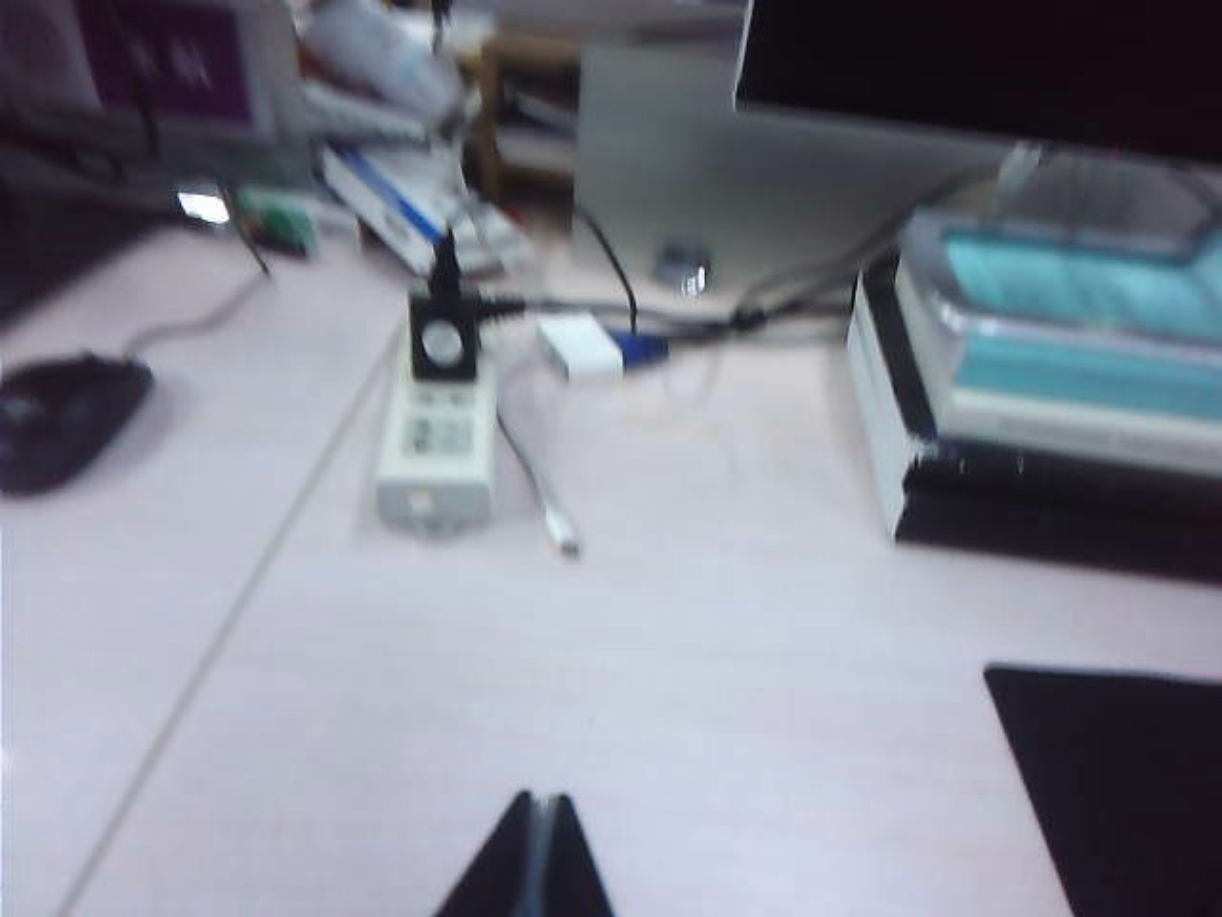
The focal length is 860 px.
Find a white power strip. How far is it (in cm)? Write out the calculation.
Pixel: (440, 438)
Opposite edges: (384, 426), (494, 434)
Apparent size = √((494 − 384)² + (434 − 426)²) = 110 px
Actual size ≈ 5.6 cm
Distance from the camera = focal length × actual size ÷ apparent size = 860 × 5.6 ÷ 110 = 43.8 cm
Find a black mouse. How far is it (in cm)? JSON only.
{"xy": [65, 405], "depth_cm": 43.9}
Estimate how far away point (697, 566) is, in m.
0.438
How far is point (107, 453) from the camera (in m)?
0.459
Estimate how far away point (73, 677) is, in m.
0.352
